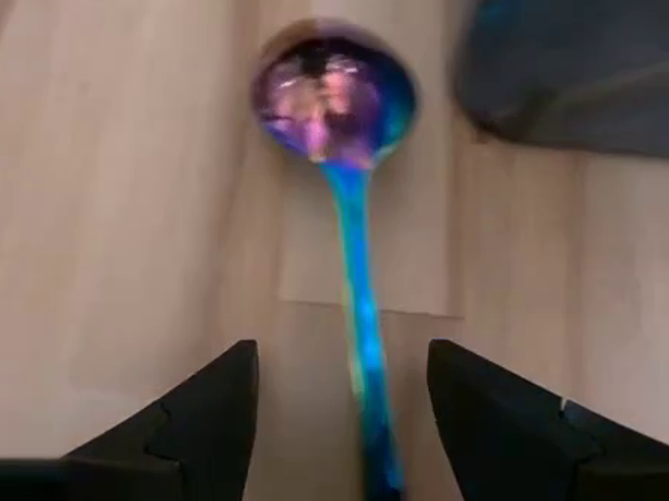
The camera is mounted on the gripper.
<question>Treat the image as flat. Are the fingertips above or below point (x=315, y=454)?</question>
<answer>In the image, the fingertips are above point (x=315, y=454).</answer>
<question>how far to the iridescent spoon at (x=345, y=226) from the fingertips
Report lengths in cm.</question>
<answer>Close to 3.4cm.</answer>
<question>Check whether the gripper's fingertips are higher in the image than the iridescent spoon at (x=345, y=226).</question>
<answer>No.</answer>
